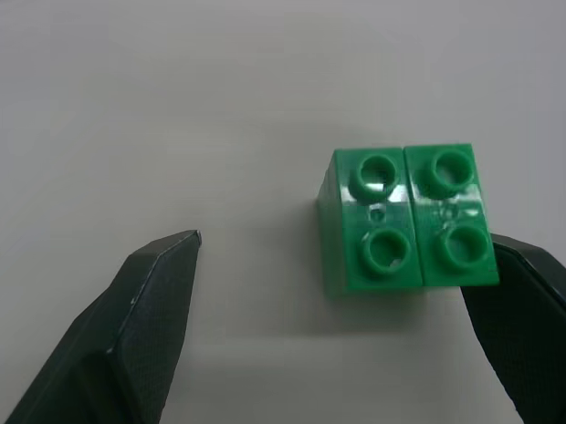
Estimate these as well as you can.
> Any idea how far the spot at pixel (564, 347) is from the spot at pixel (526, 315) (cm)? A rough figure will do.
1
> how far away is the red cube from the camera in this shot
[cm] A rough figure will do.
not found
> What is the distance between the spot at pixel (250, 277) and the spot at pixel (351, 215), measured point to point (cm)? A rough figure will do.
4
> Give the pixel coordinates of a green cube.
(408, 218)
